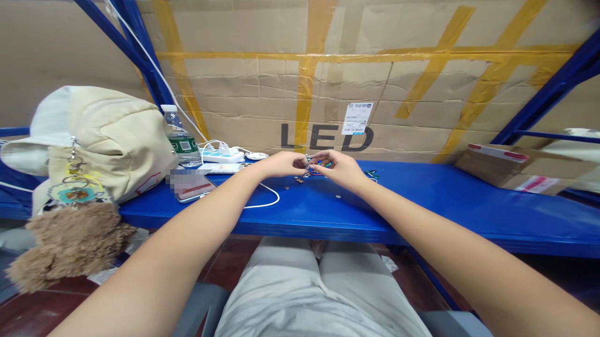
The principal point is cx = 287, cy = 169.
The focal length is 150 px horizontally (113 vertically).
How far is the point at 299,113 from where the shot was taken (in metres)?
0.495

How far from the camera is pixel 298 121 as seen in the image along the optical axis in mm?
514

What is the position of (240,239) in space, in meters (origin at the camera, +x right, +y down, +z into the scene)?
(-0.293, 0.577, 0.918)

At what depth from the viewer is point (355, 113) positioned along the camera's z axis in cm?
47.9

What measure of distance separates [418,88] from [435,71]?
0.171ft

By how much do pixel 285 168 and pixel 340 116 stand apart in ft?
1.143

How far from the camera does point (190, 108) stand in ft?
1.633

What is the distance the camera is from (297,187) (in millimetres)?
360

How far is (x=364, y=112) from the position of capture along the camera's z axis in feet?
1.555

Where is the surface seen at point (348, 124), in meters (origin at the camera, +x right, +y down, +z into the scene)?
(0.207, -0.201, 0.506)

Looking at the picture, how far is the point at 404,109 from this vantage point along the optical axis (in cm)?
45.6

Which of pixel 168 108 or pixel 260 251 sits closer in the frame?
pixel 168 108

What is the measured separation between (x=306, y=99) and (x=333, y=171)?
34.6cm

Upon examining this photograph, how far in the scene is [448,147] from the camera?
0.531 m

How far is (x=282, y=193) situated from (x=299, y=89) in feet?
1.347

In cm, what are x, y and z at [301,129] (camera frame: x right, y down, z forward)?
(4.7, -18.6, 53.1)

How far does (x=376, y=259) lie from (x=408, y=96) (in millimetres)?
641

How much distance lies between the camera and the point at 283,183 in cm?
37.6

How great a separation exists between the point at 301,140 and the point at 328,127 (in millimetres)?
110
